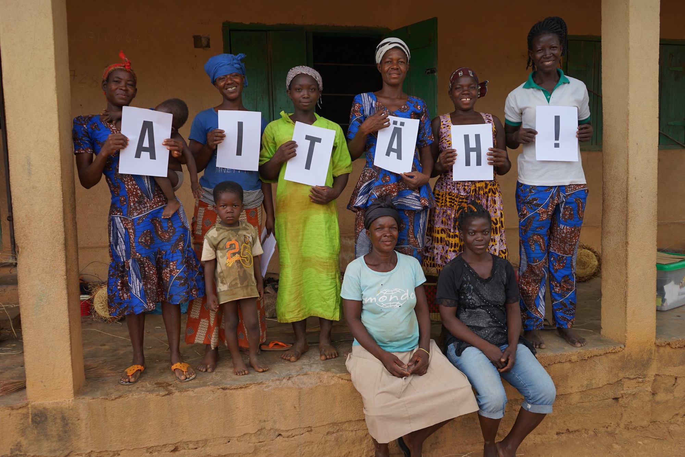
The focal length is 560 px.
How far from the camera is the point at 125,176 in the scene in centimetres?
304

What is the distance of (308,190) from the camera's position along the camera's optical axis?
134 inches

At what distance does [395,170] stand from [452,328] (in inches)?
38.5

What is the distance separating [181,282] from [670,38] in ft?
20.4

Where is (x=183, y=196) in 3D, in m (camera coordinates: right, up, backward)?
(-1.56, 0.31, -5.45)

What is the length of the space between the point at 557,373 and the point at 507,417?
1.39 ft

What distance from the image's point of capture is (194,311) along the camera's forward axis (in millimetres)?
3424

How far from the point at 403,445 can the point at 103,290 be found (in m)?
2.92

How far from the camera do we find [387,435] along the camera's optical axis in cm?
281

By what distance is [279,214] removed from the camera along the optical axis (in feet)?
11.4

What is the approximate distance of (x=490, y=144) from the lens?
3.38 m

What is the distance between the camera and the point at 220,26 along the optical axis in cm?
526

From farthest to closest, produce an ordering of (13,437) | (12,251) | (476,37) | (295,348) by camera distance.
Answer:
(476,37) → (12,251) → (295,348) → (13,437)

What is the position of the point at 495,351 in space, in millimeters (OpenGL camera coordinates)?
(828, -663, -3014)

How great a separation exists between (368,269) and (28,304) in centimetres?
177

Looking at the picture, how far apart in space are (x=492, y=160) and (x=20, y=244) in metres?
2.66

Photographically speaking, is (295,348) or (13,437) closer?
(13,437)

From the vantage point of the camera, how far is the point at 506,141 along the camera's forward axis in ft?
12.2

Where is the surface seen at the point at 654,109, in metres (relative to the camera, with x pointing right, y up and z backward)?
(1.98, 0.76, -3.53)

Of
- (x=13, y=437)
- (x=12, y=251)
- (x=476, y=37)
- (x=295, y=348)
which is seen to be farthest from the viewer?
(x=476, y=37)

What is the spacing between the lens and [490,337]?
3096 mm

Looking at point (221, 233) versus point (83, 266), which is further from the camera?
point (83, 266)

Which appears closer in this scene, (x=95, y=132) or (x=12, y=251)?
(x=95, y=132)
